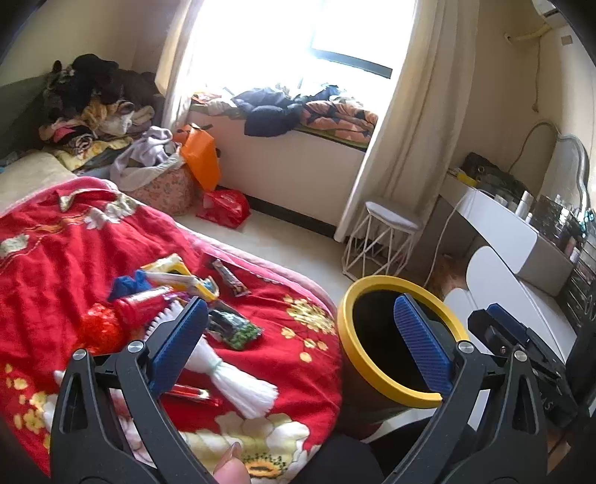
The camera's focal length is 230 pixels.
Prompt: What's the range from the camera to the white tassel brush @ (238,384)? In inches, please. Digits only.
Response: 6.8

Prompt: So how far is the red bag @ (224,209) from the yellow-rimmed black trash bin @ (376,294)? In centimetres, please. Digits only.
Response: 118.8

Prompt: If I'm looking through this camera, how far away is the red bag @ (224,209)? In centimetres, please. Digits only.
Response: 138.2

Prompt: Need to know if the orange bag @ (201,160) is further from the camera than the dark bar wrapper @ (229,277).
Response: yes

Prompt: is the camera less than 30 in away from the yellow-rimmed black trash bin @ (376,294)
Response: yes

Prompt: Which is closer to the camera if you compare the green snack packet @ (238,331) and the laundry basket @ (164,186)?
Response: green snack packet

